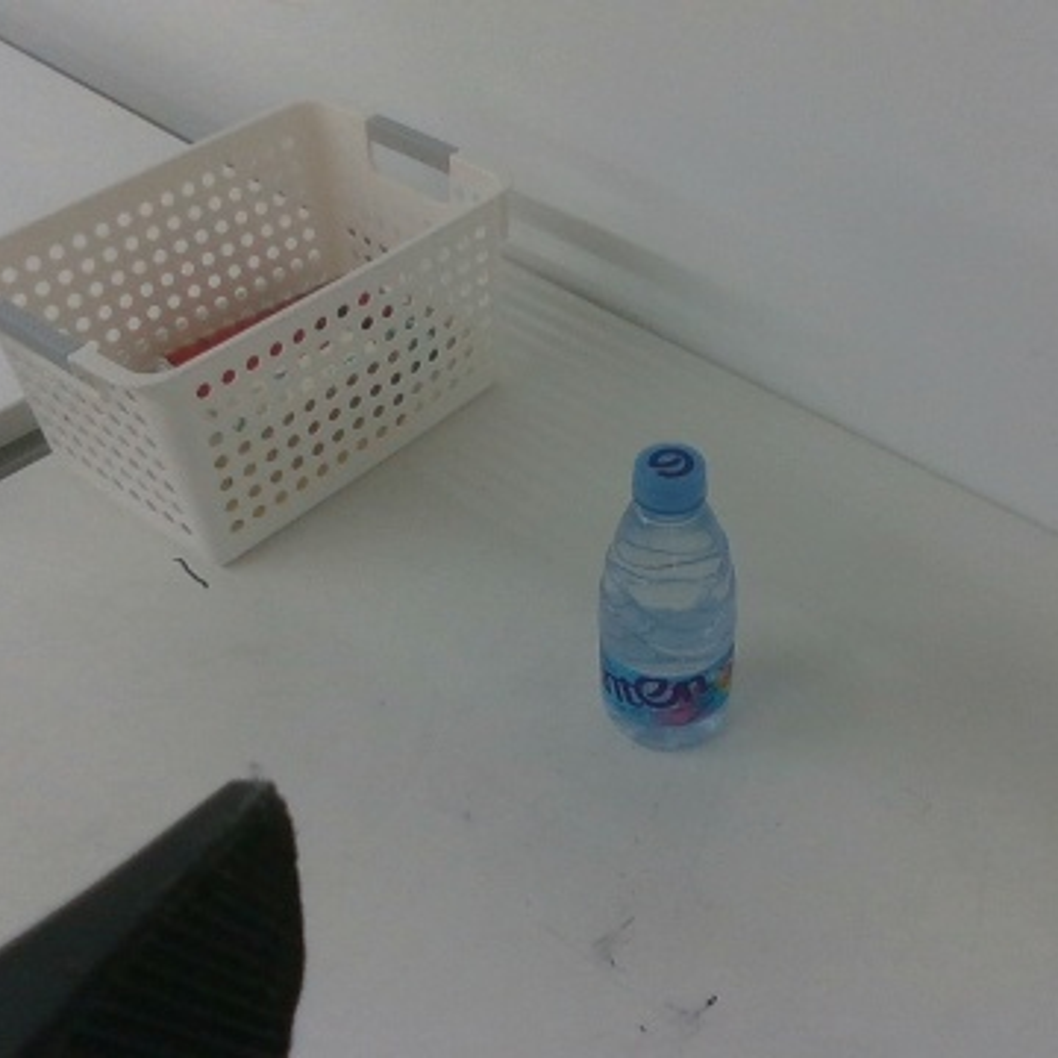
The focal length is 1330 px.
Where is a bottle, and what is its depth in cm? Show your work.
Position in the image: (671, 615)
Endpoints: (601, 596), (733, 596)
Span in pixels = 733 - 601 = 132 px
Actual span ≈ 5.8 cm
Distance from the camera = focal length × actual span / span in pixels = 1330 × 5.8 / 132 = 58.4 cm
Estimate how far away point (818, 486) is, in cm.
81.3
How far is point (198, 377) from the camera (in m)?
0.642
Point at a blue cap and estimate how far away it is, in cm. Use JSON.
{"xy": [671, 468], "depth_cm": 54.7}
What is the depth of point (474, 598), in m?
0.736
